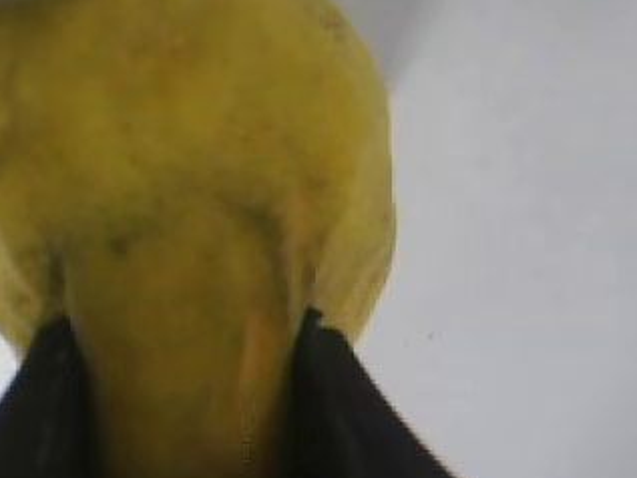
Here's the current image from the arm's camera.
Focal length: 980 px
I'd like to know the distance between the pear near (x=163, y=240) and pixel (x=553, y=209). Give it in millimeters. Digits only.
112
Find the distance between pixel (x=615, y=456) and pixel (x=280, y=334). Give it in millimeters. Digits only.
149
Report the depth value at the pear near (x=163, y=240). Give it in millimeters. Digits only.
102
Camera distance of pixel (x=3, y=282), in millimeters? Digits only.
114
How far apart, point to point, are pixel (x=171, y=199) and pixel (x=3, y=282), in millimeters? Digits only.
26
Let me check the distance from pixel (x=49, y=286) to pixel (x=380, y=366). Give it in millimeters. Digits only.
106
